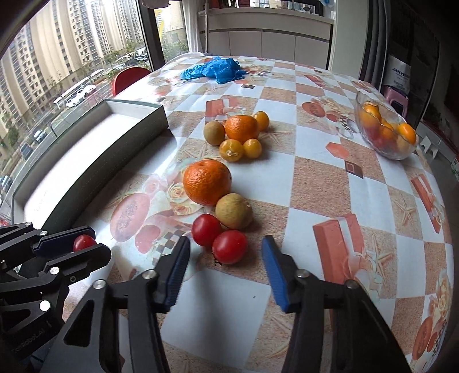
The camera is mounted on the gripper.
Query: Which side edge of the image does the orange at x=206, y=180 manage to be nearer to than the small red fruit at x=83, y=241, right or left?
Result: right
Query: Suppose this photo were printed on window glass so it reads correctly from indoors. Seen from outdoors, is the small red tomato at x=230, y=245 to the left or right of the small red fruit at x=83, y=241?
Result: left
